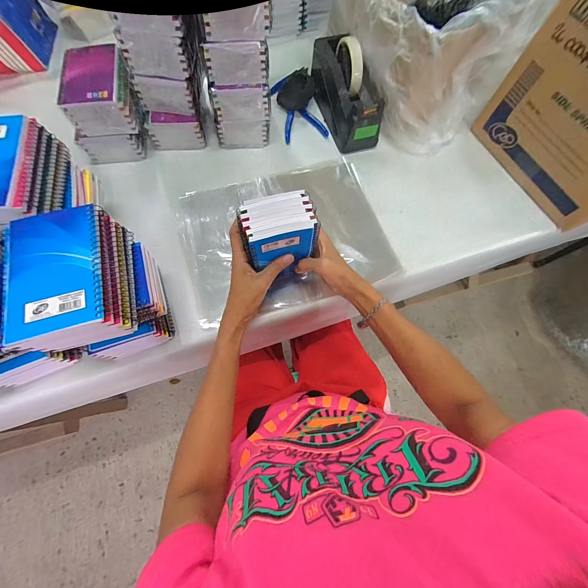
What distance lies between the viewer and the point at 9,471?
37.24 inches

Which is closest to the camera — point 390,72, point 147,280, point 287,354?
point 147,280

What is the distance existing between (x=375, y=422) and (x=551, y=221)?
1.688ft

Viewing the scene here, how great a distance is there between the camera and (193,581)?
192 mm

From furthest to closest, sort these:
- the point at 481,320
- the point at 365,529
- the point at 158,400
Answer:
the point at 481,320 → the point at 158,400 → the point at 365,529

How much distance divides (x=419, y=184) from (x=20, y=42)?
79.4 centimetres

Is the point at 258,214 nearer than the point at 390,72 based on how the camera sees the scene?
Yes

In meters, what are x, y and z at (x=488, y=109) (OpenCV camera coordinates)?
(0.366, -0.346, 0.519)

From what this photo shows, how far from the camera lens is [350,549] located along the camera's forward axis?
0.170 m

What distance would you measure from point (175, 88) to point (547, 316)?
1620 mm

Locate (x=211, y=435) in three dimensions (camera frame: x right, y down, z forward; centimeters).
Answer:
(-10.1, 17.2, 33.7)

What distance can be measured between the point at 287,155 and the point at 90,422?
1168 millimetres

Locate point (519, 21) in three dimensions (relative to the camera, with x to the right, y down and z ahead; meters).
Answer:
(0.335, -0.405, 0.410)

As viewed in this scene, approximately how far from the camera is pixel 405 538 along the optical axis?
0.172m

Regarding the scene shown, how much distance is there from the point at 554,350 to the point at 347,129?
4.441ft

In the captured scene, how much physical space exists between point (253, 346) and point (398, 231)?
1.067 feet

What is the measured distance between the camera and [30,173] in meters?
0.311

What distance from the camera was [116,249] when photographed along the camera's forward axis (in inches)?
12.00

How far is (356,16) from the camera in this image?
1.466ft

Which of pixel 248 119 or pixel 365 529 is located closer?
pixel 365 529

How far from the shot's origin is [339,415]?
0.374 metres

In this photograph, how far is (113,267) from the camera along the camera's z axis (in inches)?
11.40

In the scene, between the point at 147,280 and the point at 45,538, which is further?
the point at 45,538
